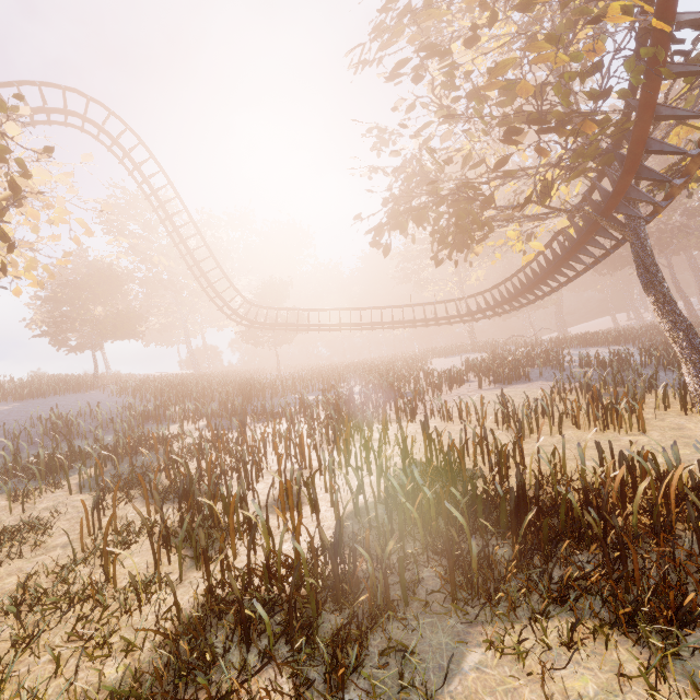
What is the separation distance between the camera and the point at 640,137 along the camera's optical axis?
8.71 meters

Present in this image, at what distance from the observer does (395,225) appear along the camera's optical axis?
12.6m

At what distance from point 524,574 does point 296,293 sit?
68.4 m

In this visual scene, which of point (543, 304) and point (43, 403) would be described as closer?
point (43, 403)

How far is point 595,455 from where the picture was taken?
8.43 meters

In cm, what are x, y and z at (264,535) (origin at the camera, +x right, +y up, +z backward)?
(-143, -309, -584)

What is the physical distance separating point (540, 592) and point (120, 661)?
5.28 metres

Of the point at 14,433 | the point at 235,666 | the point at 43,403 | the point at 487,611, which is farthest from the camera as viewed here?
the point at 43,403

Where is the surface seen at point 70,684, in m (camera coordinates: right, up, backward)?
(-3.07, -3.67, -3.84)

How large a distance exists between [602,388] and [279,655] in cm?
1520

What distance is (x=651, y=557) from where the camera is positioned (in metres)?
4.98

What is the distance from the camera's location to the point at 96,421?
1808cm

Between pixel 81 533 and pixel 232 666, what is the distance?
191 inches

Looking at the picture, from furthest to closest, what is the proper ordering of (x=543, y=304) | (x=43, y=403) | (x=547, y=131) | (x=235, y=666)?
(x=543, y=304), (x=43, y=403), (x=547, y=131), (x=235, y=666)

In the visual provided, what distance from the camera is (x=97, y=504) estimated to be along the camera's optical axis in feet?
24.8

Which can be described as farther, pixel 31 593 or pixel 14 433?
pixel 14 433

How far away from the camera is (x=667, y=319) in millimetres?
10992

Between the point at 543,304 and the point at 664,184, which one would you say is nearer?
the point at 664,184

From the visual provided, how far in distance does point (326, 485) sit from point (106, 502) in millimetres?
5624

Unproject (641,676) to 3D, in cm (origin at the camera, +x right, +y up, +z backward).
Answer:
(281, -315, -338)

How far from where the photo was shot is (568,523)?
17.8 feet

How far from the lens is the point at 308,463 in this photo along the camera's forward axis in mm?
9727

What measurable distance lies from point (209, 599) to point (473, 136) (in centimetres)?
1205
